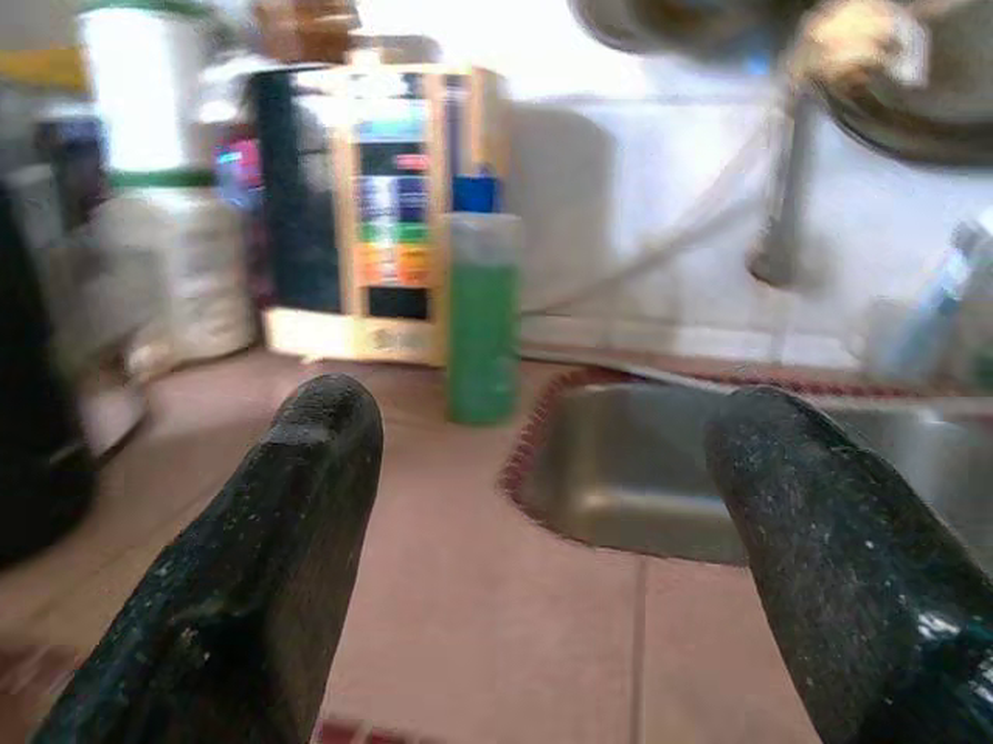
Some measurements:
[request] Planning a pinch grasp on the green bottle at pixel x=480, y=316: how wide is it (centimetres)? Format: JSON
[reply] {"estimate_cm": 5.2}
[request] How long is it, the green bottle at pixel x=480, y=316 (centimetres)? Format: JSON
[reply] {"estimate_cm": 19.4}
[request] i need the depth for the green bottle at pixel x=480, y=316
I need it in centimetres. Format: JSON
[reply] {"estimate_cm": 48.7}
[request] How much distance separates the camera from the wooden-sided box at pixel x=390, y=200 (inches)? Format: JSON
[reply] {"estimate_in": 21.8}
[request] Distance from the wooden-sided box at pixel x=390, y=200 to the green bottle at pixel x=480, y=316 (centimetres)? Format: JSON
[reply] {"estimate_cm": 15.2}
